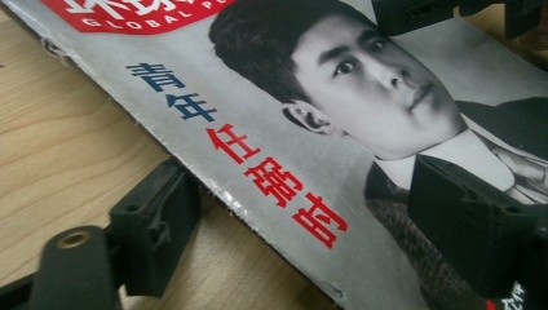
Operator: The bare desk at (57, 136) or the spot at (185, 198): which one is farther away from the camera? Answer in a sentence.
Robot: That's the bare desk at (57, 136).
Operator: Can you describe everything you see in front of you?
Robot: I see a grey magazine lying on a light wooden surface, with a black-and-white portrait of a young man and Chinese characters in dark blue and red on its cover. A red banner with white lettering is at the top of the cover. Black gripper parts reach in from the edges of the view.
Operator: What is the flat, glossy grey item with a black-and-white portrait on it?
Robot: It is a magazine, lying with its front cover facing up.
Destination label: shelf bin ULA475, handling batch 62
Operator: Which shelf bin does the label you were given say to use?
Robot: The label says to use shelf bin ULA475.
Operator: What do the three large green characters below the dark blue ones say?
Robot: Those three characters are red rather than green, and they say 任弼时.
